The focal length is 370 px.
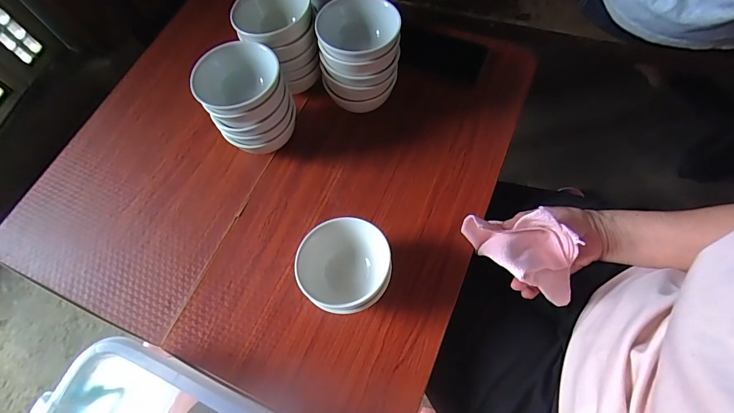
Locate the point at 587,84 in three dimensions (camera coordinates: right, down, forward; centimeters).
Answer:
(63.5, -35.3, 107.4)

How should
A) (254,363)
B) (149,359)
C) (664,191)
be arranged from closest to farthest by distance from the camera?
(149,359) → (254,363) → (664,191)

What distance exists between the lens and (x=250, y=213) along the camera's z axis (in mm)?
487

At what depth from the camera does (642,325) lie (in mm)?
344

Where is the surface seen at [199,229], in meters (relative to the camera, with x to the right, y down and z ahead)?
(-0.213, 0.030, 0.476)

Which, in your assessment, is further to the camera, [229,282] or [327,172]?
[327,172]

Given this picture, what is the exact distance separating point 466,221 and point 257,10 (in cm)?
35.8

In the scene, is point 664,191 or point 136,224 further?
point 664,191

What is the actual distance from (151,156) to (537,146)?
991mm

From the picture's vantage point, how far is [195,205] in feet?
1.60

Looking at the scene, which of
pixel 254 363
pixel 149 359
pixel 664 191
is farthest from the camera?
pixel 664 191

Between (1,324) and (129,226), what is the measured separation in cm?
83.3

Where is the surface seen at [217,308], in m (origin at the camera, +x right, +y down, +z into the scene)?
(-0.175, 0.120, 0.438)

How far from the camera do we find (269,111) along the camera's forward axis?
0.43 m

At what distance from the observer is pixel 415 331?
0.42 metres

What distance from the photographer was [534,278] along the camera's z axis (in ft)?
1.29

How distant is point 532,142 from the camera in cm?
109.8

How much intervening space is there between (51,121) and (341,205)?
1262 millimetres

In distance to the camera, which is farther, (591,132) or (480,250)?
(591,132)

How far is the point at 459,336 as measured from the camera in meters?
0.46

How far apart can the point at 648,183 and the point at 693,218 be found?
76.7cm

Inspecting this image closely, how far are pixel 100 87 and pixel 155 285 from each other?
3.623 feet

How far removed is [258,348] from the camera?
0.42 m
